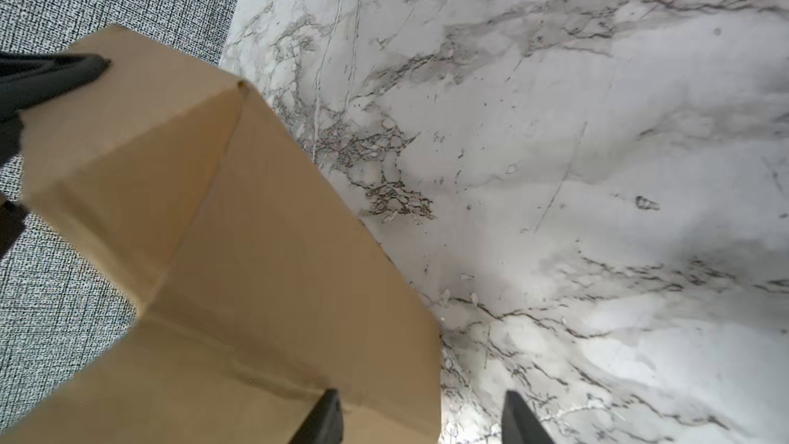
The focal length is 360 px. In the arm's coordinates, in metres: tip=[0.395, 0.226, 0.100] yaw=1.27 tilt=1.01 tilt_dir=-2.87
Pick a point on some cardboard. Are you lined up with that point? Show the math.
Cardboard: pixel (170, 176)
Spot straight below the gripper: (545, 379)
Offset right in the image: about -0.025 m
Offset up in the image: about 0.051 m
Image right, in the arm's axes = (cos(yaw), sin(yaw)) = (cos(1.27), sin(1.27)) = (0.296, 0.955)
Image up, in the arm's axes = (-sin(yaw), cos(yaw)) = (-0.955, 0.296)
Move = offset right * image right + offset up * image up = -0.025 * (0.296, 0.955) + 0.051 * (-0.955, 0.296) = (-0.056, -0.009) m
Target = tip + move = (0.395, 0.226) + (-0.056, -0.009) = (0.339, 0.217) m
Length of the move = sqrt((-0.056)^2 + (-0.009)^2) = 0.057 m
Lined up (within 0.02 m)? 0.057 >= 0.02, so no
